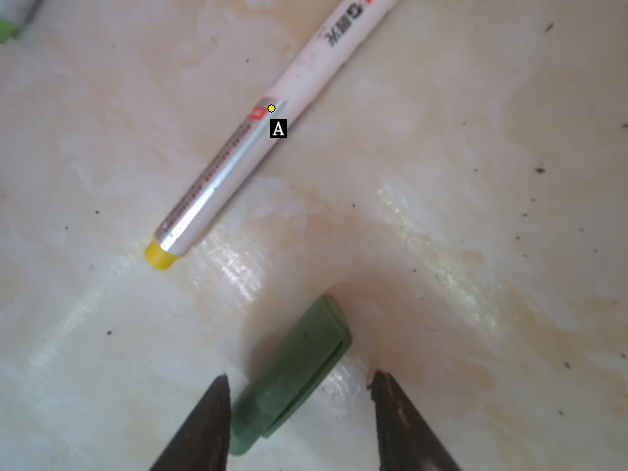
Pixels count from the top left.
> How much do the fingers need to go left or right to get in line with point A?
Left 0.7 centimeters.
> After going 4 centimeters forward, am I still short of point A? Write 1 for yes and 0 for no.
0
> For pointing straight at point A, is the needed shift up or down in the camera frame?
Up.
